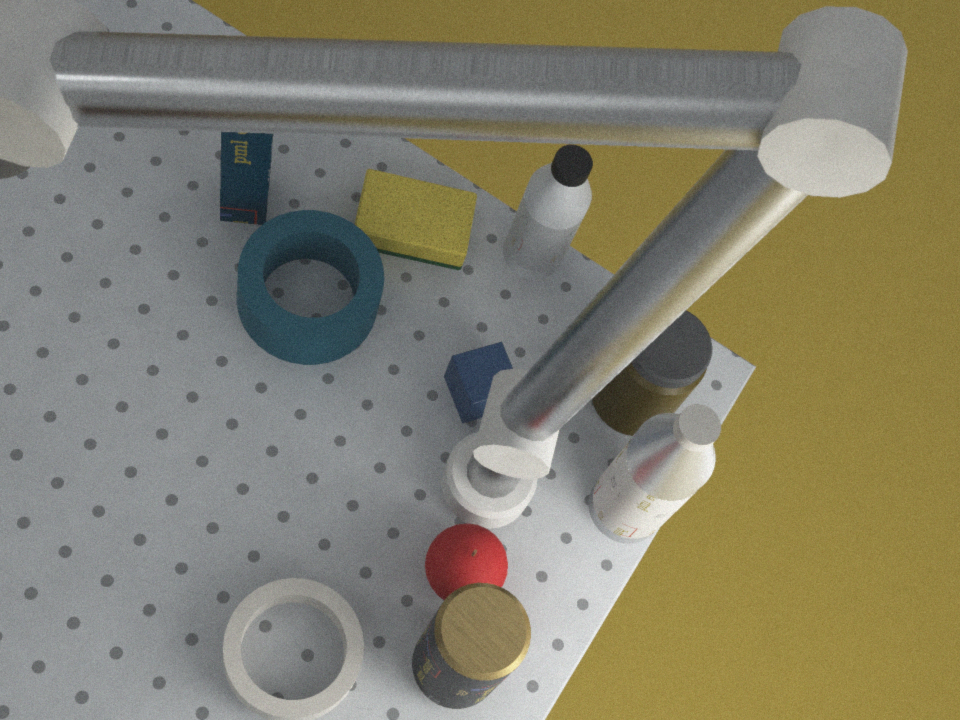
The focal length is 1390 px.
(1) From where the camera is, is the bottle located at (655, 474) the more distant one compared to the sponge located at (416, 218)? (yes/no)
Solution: No.
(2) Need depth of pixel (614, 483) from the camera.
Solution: 40.8 in.
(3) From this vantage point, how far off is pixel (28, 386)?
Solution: 41.9 in.
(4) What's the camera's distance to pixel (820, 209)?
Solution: 81.6 in.
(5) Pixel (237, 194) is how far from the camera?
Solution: 43.6 in.
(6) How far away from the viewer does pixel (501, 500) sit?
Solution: 41.7 in.
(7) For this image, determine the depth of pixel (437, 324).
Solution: 45.2 in.
